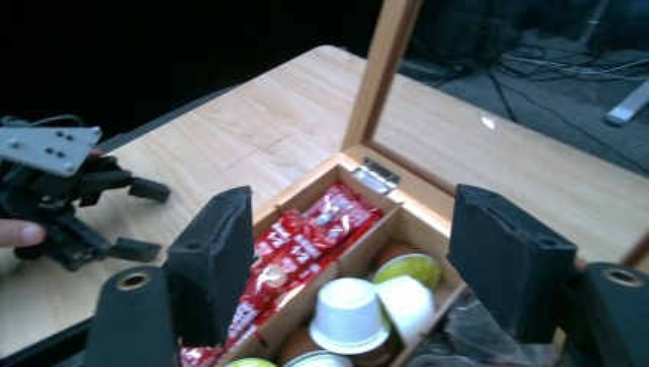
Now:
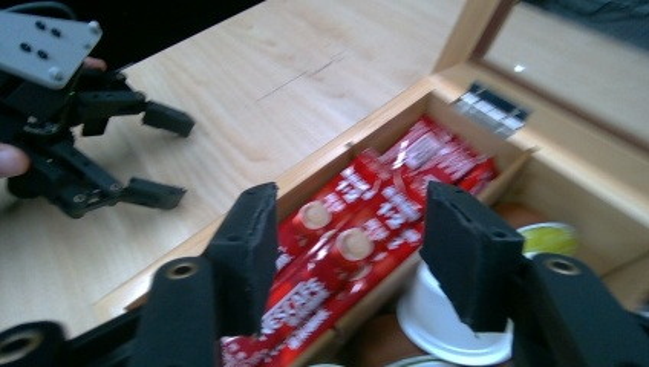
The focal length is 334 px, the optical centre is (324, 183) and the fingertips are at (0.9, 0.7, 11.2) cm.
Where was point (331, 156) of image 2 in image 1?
[264, 214]
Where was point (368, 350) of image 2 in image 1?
[286, 353]
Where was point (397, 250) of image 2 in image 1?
[305, 278]
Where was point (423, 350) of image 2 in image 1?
[321, 348]
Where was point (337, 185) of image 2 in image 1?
[268, 235]
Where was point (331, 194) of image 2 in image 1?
[263, 242]
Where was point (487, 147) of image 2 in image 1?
[377, 202]
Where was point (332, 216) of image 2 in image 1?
[264, 258]
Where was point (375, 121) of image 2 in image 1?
[297, 188]
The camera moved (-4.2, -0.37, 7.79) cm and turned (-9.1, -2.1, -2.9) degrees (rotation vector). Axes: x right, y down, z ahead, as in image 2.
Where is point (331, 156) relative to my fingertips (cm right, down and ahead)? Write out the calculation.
In image 1: (264, 214)
Lens distortion: small
Corrected for the turn = (264, 214) rotated by (9.1, 2.1, 2.9) degrees = (277, 158)
Shift in x = 277 - 331 = -54 px
Pixels from centre = 277 - 324 = -47 px
Depth = (focal length * move right - pixels from centre * move ahead) / shift = (334 * (-4.2) - (-47) * 7.79) / (-54) = (-1402.8 - (-366.13)) / (-54) = -1036.67 / (-54) = 19.2 cm
Right of the camera = (x - centre x) * depth / focal length = (331 - 324) * 19.2 / 334 = 0.4 cm
Down from the camera = (y - centre y) * depth / focal length = (156 - 183) * 19.2 / 334 = -1.6 cm
Offset = (right, down, depth) - fingertips = (0.4, -1.6, 19.2) - (0.9, 0.7, 11.2) = (-0.5, -2.3, 8.0) cm
Between the fingers? no
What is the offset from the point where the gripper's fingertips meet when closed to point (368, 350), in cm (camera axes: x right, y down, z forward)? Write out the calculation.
In image 1: (286, 353)
Lens distortion: small
Corrected for the turn = (286, 353) rotated by (9.1, 2.1, 2.9) degrees = (294, 289)
Shift in x = 294 - 368 = -74 px
Pixels from centre = 294 - 324 = -30 px
Depth = (focal length * move right - pixels from centre * move ahead) / shift = (334 * (-4.2) - (-30) * 7.79) / (-74) = (-1402.8 - (-233.7)) / (-74) = -1169.1 / (-74) = 15.8 cm
Right of the camera = (x - centre x) * depth / focal length = (368 - 324) * 15.8 / 334 = 2.1 cm
Down from the camera = (y - centre y) * depth / focal length = (350 - 183) * 15.8 / 334 = 7.9 cm
Offset = (right, down, depth) - fingertips = (2.1, 7.9, 15.8) - (0.9, 0.7, 11.2) = (1.2, 7.2, 4.6) cm
Between the fingers? no
